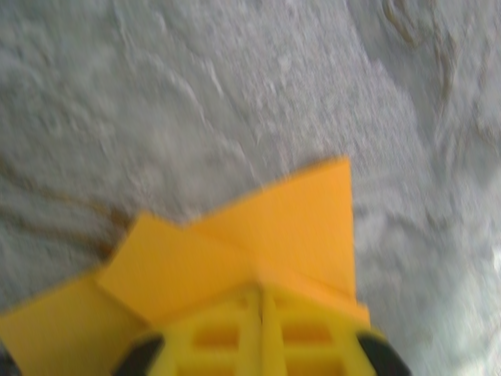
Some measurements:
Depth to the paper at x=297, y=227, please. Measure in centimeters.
9.5 centimeters
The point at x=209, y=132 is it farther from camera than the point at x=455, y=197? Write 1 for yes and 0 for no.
0
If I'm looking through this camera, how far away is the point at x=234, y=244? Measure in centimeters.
8.2 centimeters
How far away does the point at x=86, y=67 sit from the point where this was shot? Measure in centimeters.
5.6 centimeters
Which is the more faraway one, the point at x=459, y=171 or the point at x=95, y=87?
the point at x=459, y=171
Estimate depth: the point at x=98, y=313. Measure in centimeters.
6.3 centimeters
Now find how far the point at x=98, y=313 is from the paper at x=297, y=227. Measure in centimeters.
5.8 centimeters
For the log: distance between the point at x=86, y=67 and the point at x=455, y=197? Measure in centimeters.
20.1 centimeters
